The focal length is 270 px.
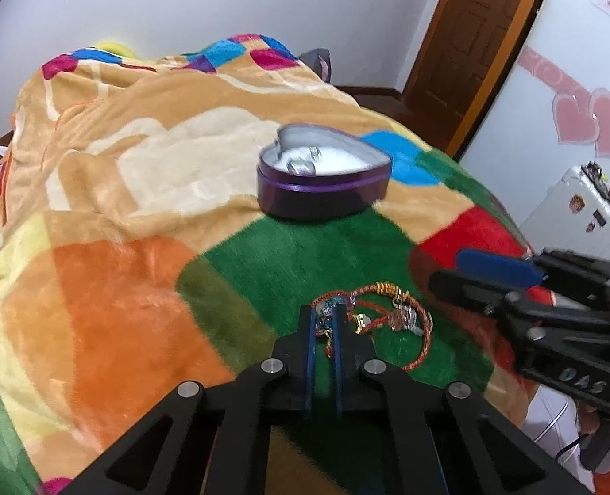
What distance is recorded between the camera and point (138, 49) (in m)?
0.88

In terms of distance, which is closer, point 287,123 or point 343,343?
point 343,343

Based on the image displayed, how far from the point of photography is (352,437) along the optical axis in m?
0.10

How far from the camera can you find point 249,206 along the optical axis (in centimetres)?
19.1

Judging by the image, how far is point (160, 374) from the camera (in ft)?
0.31

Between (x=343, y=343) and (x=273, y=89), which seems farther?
(x=273, y=89)

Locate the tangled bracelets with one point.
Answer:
(369, 313)

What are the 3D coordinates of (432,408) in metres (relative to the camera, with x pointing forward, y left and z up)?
(0.062, -0.036, -0.047)

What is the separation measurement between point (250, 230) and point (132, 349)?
109 mm

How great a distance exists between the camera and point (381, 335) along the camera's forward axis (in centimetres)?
14.3

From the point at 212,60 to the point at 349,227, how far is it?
2.230ft

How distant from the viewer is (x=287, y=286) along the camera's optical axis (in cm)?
15.8

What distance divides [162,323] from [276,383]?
0.225ft

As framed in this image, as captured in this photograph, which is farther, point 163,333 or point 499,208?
point 499,208

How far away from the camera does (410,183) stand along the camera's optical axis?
0.23m

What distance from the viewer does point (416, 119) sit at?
180.8 cm

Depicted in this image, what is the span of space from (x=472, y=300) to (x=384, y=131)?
256 mm

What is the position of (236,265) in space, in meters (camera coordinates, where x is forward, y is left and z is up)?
(0.162, 0.042, -0.011)
